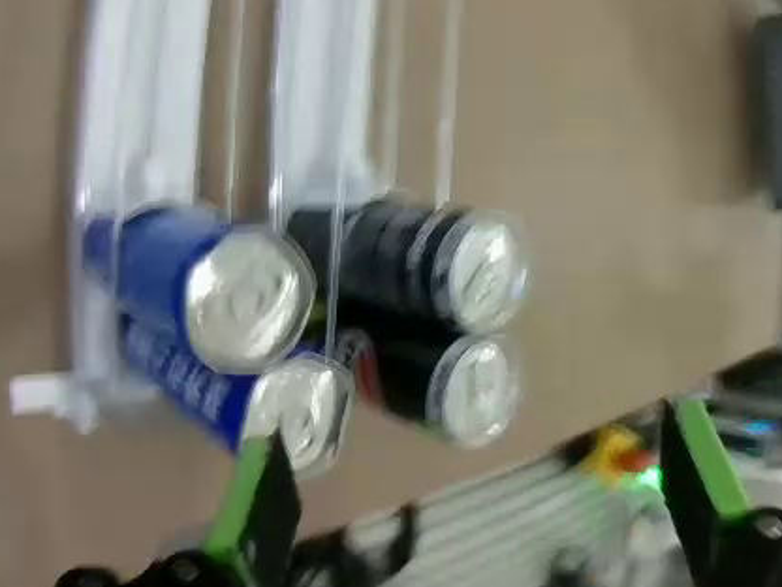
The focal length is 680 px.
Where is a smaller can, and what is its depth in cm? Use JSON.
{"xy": [448, 382], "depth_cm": 29.8}
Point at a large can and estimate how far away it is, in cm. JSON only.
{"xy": [230, 288], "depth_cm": 22.5}
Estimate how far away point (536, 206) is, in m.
0.57
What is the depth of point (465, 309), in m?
0.30
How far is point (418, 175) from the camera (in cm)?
47.6
